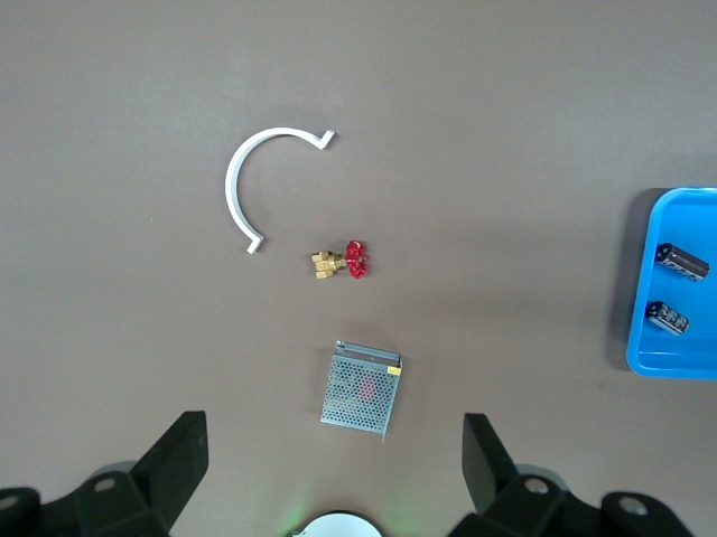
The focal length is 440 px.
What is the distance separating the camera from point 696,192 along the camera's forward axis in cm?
55.0

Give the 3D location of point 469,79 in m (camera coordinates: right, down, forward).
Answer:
(0.140, -0.251, 0.560)

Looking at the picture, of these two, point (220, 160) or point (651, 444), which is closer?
point (220, 160)

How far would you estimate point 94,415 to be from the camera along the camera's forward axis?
70.1 cm

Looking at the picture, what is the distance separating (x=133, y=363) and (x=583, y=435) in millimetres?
709

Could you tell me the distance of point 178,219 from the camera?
0.621m

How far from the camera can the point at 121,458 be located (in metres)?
0.717

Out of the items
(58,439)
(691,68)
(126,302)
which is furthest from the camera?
(58,439)

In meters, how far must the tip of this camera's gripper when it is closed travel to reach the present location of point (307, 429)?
0.561

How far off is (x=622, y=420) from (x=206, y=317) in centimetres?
65.2

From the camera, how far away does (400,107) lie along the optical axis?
0.572 meters

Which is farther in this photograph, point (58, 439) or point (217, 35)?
point (58, 439)

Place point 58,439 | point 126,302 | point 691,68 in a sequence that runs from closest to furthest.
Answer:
point 691,68 < point 126,302 < point 58,439

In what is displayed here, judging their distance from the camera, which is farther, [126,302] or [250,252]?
[126,302]

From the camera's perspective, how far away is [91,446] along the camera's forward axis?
0.714m

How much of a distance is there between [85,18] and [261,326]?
473 millimetres

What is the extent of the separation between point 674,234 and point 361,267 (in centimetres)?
43.3

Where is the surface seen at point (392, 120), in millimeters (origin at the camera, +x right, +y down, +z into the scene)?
(41, -204, 576)

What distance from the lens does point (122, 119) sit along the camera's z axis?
592mm

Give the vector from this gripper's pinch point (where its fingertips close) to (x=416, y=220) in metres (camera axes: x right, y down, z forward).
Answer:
(0.086, -0.135, 0.441)

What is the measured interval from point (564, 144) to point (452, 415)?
42.3cm

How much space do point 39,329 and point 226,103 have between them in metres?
0.458

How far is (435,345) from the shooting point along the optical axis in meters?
0.645

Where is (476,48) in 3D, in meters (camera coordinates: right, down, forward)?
(0.147, -0.288, 0.552)

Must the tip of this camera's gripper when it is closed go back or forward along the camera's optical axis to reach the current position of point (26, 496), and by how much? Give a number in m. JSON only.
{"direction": "back", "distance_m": 0.065}

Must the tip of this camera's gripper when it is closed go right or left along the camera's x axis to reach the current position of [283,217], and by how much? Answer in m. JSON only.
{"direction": "left", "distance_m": 0.100}

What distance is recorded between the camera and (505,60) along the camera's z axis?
1.814ft
